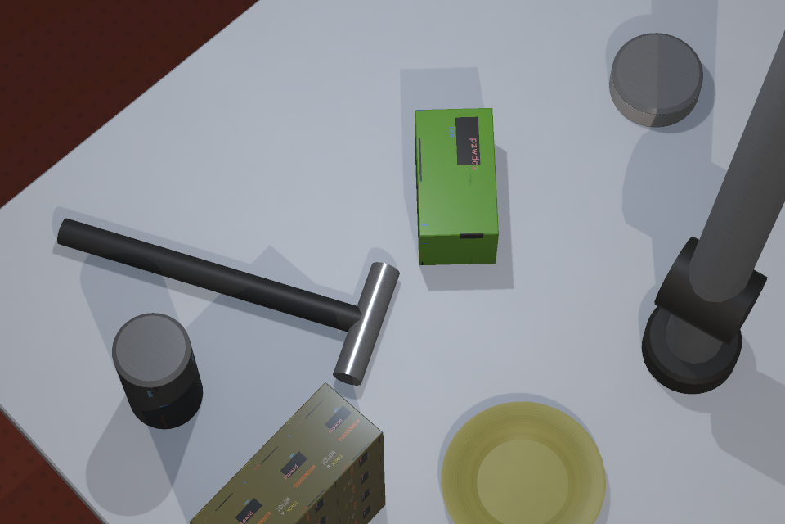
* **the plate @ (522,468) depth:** 1.8 metres.
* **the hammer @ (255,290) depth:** 1.9 metres.
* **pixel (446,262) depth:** 1.9 metres.
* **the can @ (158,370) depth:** 1.7 metres.
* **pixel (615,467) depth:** 1.8 metres.
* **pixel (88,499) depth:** 1.8 metres.
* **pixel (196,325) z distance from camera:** 1.9 metres.
